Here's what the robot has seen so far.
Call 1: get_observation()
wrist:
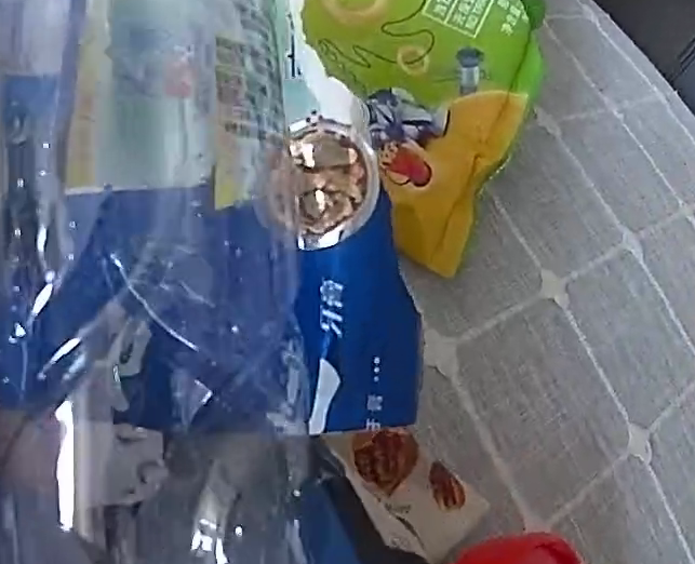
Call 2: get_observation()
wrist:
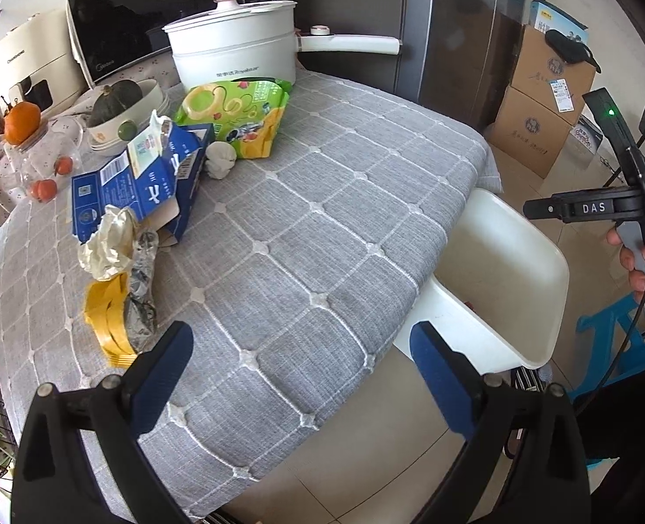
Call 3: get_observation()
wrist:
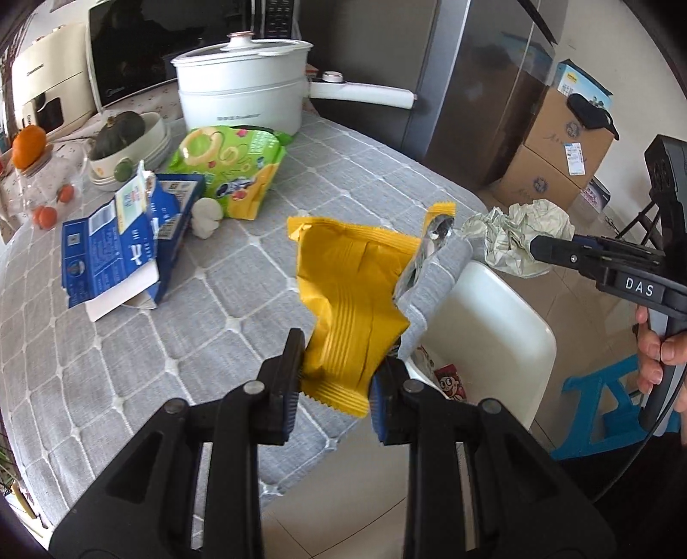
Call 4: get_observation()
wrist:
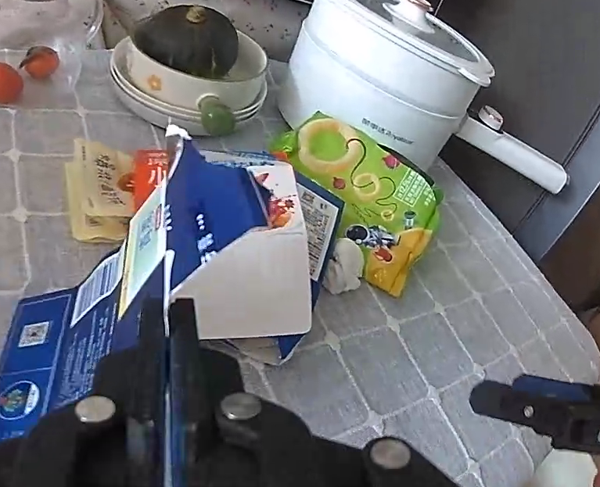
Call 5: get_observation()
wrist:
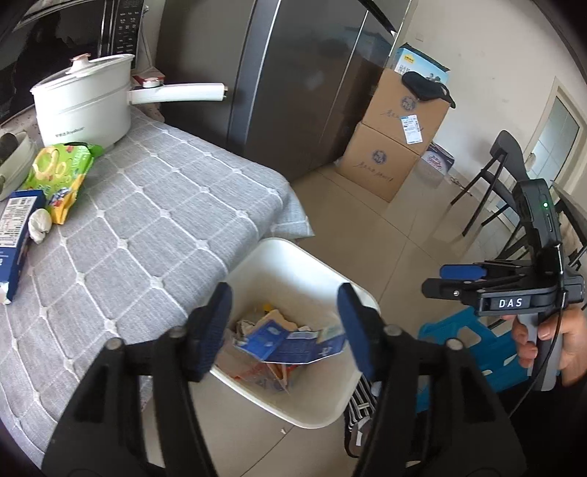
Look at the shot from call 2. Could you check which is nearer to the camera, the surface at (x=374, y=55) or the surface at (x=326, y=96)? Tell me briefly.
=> It looks like the surface at (x=326, y=96) is nearer.
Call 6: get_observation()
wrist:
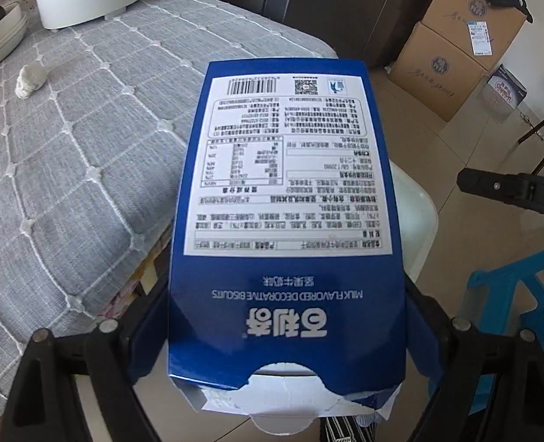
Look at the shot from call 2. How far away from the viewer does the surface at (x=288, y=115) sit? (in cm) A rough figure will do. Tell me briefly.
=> About 37 cm.
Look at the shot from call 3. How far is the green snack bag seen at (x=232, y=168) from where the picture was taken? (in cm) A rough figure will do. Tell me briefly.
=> The camera is 32 cm from the green snack bag seen at (x=232, y=168).
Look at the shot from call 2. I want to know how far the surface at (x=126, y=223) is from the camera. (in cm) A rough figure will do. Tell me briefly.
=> Around 18 cm.
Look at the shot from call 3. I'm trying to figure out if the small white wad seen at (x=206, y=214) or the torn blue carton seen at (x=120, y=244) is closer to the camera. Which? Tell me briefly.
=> The torn blue carton, I think.
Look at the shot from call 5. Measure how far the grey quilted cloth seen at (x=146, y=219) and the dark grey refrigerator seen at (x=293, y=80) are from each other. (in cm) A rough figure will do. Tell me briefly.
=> About 48 cm apart.
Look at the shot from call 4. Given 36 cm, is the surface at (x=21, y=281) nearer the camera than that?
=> Yep
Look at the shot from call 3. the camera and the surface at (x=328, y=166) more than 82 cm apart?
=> Nope
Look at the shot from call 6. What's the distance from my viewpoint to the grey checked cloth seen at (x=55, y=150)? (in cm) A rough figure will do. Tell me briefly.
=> Approximately 17 cm.
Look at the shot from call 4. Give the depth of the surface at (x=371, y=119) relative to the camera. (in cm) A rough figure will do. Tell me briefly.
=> The camera is 49 cm from the surface at (x=371, y=119).
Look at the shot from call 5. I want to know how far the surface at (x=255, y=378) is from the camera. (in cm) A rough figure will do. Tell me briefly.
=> 39 cm or so.
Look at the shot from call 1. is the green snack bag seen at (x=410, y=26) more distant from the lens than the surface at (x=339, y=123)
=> Yep
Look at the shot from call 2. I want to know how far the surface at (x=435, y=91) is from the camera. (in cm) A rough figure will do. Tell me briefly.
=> The depth is 53 cm.
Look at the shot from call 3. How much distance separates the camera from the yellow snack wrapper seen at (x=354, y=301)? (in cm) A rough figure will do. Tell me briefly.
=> The depth is 10 cm.
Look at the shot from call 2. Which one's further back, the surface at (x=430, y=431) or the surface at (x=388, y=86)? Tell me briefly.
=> The surface at (x=388, y=86) is deeper.
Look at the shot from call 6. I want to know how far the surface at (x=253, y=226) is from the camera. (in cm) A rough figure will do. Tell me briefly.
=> 10 cm from the camera.
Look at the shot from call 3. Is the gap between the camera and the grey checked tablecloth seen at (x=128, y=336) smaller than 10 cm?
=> Nope
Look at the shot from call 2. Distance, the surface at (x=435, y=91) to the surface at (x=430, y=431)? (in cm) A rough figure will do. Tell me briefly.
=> 75 cm or so.
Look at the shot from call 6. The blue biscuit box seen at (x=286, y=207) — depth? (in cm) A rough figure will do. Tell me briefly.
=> 10 cm from the camera.
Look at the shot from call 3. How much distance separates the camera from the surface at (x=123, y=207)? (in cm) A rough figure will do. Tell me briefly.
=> Approximately 22 cm.
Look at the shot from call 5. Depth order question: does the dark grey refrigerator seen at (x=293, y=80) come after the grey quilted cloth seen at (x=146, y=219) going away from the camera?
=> Yep
